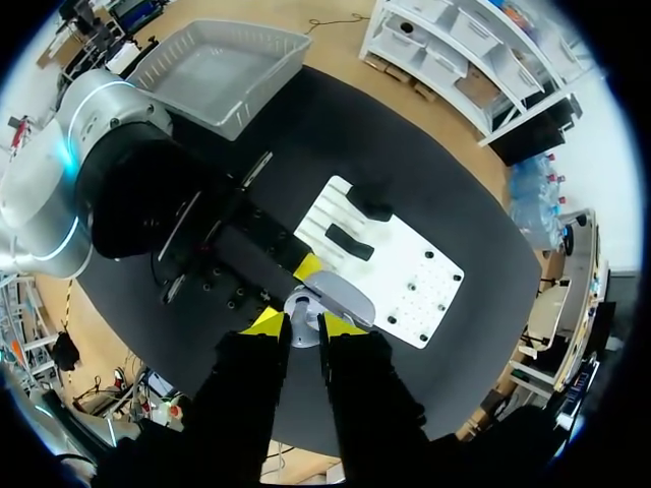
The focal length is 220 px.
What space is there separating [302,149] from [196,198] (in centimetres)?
23.8

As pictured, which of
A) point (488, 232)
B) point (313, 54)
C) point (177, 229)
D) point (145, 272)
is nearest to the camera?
point (177, 229)

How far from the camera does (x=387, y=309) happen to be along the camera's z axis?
0.307 m

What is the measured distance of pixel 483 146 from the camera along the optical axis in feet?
3.940

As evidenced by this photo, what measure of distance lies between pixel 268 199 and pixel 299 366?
0.871ft

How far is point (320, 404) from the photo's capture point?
0.970 feet

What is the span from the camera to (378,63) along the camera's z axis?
45.18 inches

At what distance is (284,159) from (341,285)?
25.4 cm

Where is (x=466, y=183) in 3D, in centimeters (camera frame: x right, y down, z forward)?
(30.6, -10.8, 33.9)

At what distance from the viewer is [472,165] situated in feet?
3.866

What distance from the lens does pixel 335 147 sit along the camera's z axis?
322 mm

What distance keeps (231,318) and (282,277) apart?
0.104m

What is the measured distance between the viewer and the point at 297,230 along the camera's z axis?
303 millimetres

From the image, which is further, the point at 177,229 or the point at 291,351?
the point at 291,351

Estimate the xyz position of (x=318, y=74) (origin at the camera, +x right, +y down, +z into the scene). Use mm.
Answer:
(12, -318, 332)

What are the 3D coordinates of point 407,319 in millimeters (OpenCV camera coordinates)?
(154, 134, 308)

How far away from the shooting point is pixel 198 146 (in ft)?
1.001

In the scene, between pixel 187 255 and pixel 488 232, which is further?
pixel 488 232

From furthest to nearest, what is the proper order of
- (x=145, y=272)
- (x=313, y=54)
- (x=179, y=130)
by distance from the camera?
(x=313, y=54)
(x=179, y=130)
(x=145, y=272)

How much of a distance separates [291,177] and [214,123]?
14.1 centimetres

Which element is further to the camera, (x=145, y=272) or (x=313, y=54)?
(x=313, y=54)

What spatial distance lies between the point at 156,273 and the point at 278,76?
0.382 meters

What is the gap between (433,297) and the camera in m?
0.314
